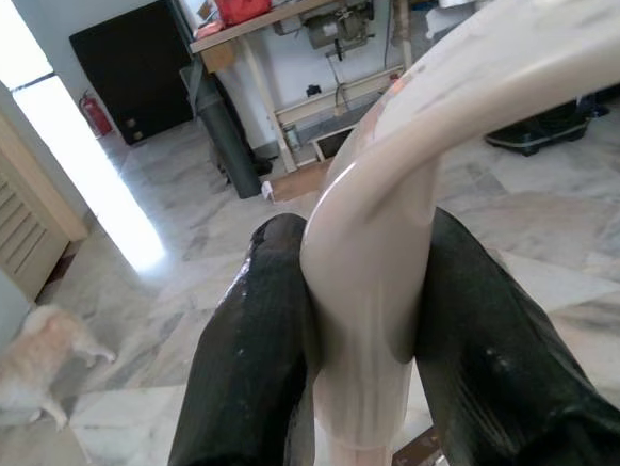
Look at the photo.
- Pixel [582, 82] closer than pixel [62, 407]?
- yes
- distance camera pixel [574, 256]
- 41.2 inches
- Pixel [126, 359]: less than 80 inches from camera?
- yes
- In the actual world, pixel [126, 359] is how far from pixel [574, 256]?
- 49.5 inches
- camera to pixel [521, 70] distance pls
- 2.6 inches
